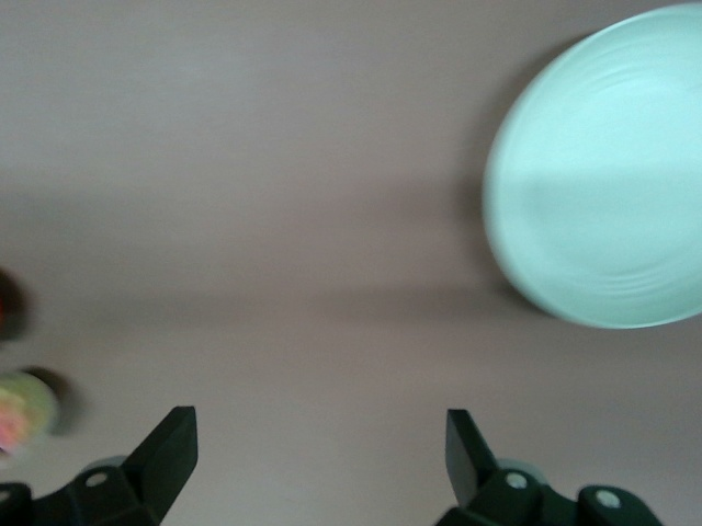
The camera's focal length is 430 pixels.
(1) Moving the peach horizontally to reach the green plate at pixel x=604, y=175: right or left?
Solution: right
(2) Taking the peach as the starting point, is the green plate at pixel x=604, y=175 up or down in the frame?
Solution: up
